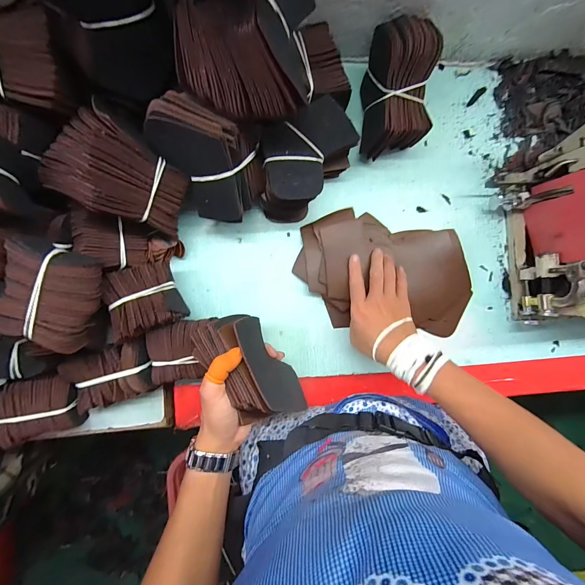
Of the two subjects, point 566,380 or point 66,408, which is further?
point 566,380

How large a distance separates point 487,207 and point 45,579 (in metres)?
1.938

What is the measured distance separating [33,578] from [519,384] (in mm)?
1811

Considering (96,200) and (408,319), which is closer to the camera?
(96,200)

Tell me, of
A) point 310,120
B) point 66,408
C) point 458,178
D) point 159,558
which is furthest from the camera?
point 458,178

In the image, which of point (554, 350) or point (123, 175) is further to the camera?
point (554, 350)

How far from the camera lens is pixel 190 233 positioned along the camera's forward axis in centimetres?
45.5

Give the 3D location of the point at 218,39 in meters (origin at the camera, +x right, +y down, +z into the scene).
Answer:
(-0.065, -0.224, 0.267)

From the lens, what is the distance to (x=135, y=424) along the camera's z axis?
46.8cm

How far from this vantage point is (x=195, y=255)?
457 millimetres

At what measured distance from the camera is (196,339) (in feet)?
1.196

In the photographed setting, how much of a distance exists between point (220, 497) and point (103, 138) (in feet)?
1.306

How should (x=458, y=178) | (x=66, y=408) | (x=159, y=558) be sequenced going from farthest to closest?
1. (x=458, y=178)
2. (x=66, y=408)
3. (x=159, y=558)

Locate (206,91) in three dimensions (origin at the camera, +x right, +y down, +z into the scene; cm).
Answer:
(-8.5, -20.1, 30.4)

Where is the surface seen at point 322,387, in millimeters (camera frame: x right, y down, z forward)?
(48, 144, 470)

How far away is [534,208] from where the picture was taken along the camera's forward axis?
1.434ft

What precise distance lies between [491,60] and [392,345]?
49.0 cm

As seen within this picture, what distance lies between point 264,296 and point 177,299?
120 millimetres

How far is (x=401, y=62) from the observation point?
36.3 cm

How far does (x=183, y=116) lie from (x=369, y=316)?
309mm

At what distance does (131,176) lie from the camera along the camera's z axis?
351mm

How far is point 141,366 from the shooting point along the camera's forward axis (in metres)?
0.417

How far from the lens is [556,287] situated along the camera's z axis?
0.399 m
